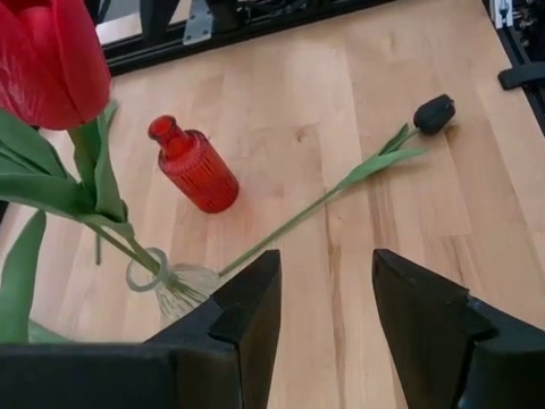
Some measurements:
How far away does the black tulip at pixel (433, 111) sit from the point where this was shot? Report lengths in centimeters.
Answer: 38.3 cm
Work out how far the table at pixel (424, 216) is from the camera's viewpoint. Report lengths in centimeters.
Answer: 36.5 cm
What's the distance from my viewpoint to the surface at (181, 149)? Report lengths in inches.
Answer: 14.7 in
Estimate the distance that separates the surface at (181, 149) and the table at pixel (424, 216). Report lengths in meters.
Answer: 0.254 m
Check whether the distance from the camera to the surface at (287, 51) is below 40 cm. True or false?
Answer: false
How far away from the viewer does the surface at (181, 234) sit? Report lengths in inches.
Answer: 17.8 in
